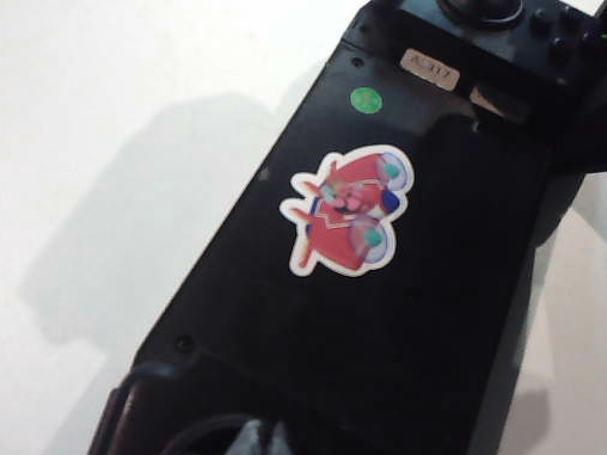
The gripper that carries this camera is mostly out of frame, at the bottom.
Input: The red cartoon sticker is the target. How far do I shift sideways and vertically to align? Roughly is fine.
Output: 16 mm to the right and 13 mm up
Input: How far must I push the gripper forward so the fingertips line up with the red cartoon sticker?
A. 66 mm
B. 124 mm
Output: A.
